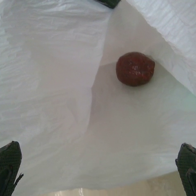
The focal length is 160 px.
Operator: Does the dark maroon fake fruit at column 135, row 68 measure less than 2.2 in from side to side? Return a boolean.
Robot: False
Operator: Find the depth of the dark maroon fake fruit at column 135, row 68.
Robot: It's 13.1 in away.
